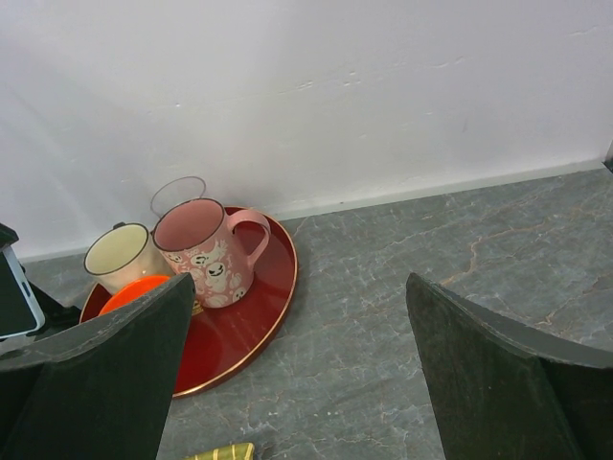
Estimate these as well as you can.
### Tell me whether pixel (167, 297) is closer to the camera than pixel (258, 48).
Yes

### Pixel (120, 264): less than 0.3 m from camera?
No

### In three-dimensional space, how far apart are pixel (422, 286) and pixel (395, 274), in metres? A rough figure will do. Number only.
0.34

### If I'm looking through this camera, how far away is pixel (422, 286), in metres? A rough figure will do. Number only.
0.13

